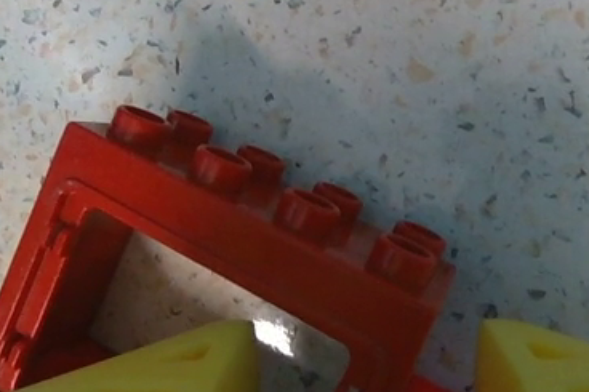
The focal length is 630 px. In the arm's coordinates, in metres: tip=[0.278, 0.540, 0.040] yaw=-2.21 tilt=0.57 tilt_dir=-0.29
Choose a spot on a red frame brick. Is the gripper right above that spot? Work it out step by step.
Red frame brick: at (242, 206)
Spot straight below the gripper: (365, 349)
Offset right in the picture ≈ -0.017 m
Offset up in the picture ≈ 0.021 m
Picture right, in the arm's axes = (cos(yaw), sin(yaw)) = (cos(-2.21), sin(-2.21)) = (-0.597, -0.803)
Picture up, in the arm's axes = (-sin(yaw), cos(yaw)) = (0.803, -0.597)
Move = offset right × picture right + offset up × picture up = -0.017 × (-0.597, -0.803) + 0.021 × (0.803, -0.597) = (0.027, 0.001) m
Target = tip + move = (0.278, 0.540) + (0.027, 0.001) = (0.305, 0.541) m
Length of the move = √(0.027² + 0.001²) = 0.027 m
Lined up (within 0.02 m)? 0.027 ≥ 0.02, so no
